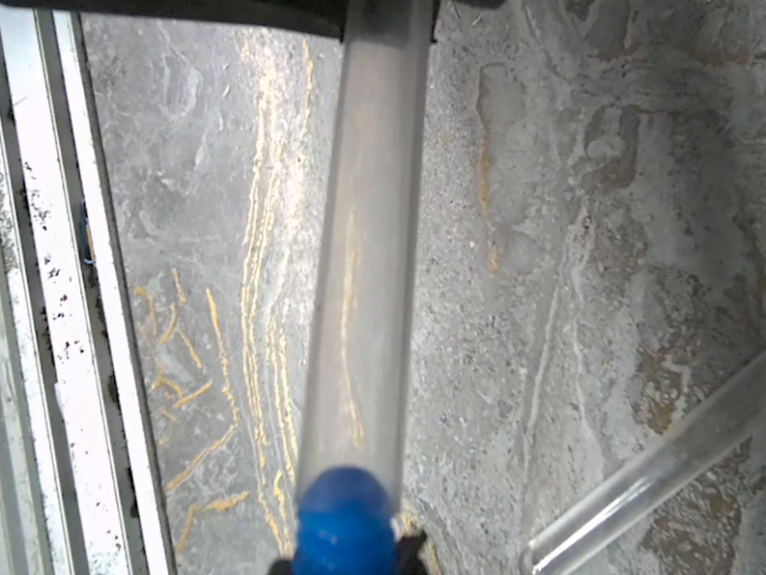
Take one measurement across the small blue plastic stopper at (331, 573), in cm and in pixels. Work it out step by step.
Actual size ≈ 1.3 cm
Edges: (293, 573), (394, 573)
Size in pixels = 394 - 293 = 101 px
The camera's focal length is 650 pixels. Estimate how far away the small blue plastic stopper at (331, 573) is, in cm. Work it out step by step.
Distance from the camera = focal length · actual size / size in pixels = 650 · 1.3 / 101 = 8.4 cm
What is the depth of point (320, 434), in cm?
9.3
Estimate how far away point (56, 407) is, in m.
0.281
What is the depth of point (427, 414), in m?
0.231
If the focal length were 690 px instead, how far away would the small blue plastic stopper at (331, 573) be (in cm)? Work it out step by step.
Distance from the camera = focal length · actual size / size in pixels = 690 · 1.3 / 101 = 8.9 cm
